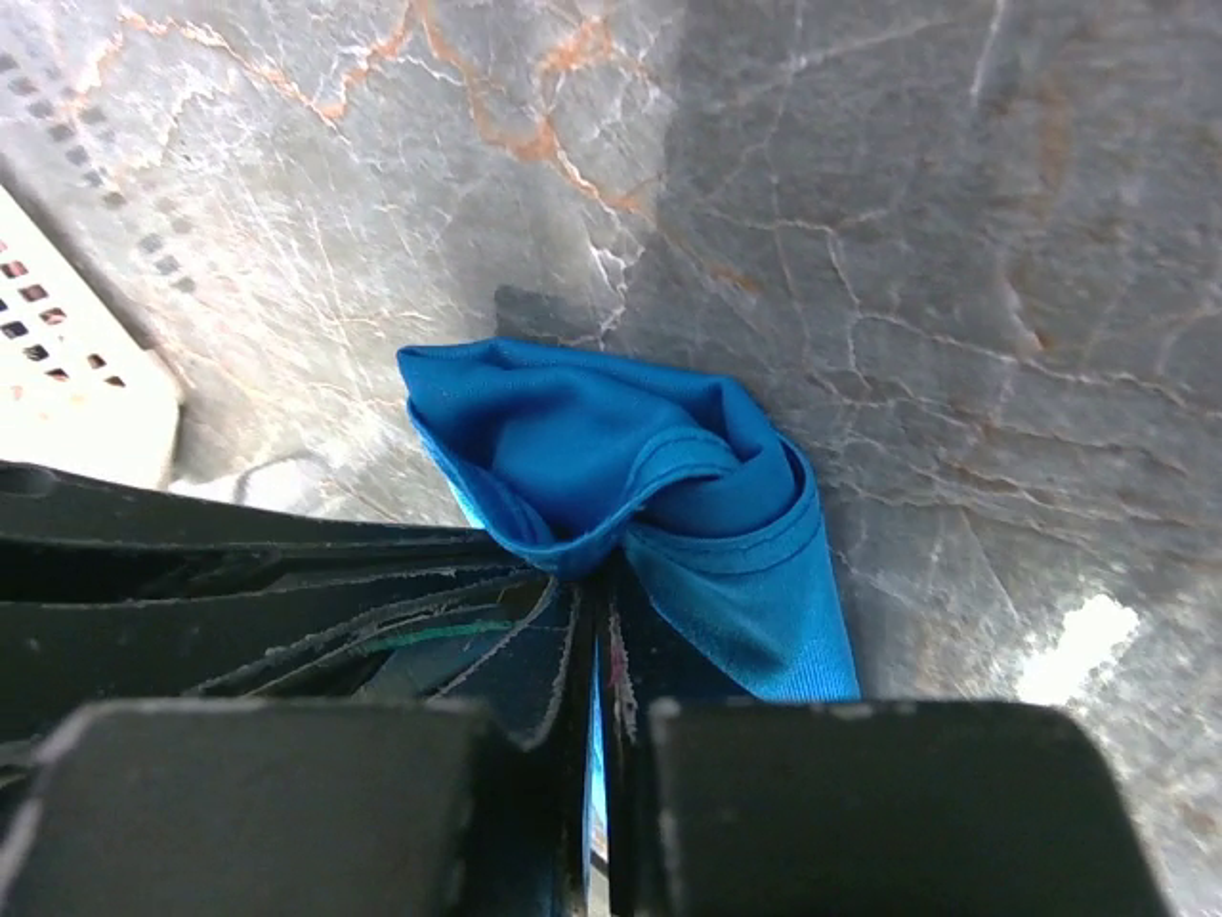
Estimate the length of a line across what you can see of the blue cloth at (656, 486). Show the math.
Physical span ≈ 8.3 cm
Edges: (420, 347), (835, 591)
Apparent span = √((835 − 420)² + (591 − 347)²) = 481 px
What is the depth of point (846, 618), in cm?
12.3
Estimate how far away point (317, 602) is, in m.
0.101
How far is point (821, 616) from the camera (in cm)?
11.4
